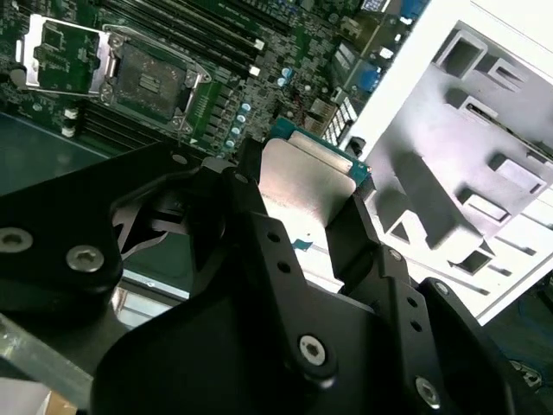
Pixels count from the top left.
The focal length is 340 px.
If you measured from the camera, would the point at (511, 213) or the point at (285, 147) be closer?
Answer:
the point at (285, 147)
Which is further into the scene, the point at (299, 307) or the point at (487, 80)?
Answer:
the point at (487, 80)
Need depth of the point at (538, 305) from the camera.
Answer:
158.4 cm
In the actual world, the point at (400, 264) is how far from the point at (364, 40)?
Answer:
15.5 cm
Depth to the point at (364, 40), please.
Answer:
20.9 cm
